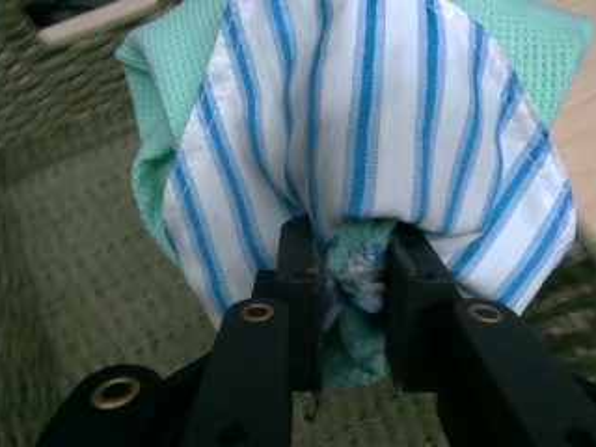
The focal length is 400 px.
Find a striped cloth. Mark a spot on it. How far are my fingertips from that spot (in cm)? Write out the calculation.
Where the fingertips would meet: at (347, 246), depth ≈ 11.2 cm
Striped cloth: at (364, 120), depth ≈ 8.2 cm
Forward = object depth - fingertip depth = 8.2 - 11.2 = -3.0 cm
Right of the fingertips ≈ 0.1 cm
Down from the fingertips ≈ -2.8 cm
Distance = √(forward² + right² + down²) = √((-3.0)² + 0.1² + (-2.8)²) = 4.1 cm
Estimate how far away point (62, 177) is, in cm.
29.8
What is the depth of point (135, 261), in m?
0.27
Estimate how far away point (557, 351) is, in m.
0.20
